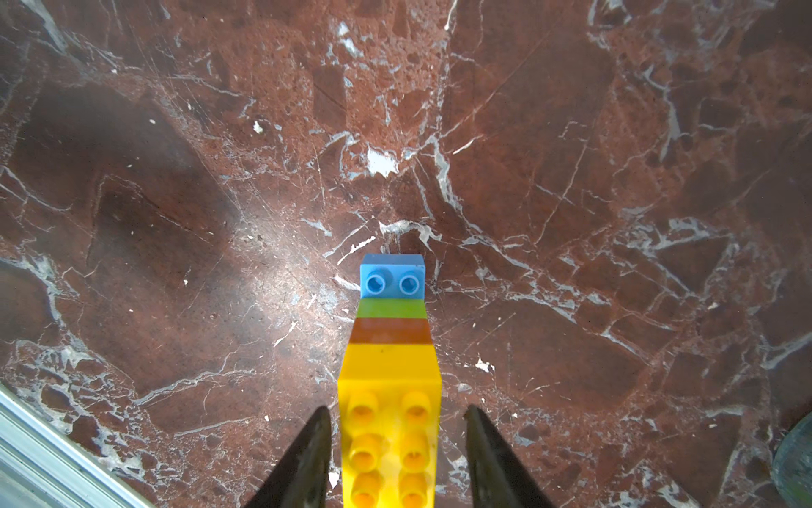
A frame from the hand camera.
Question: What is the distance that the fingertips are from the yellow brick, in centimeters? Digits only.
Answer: 1.6

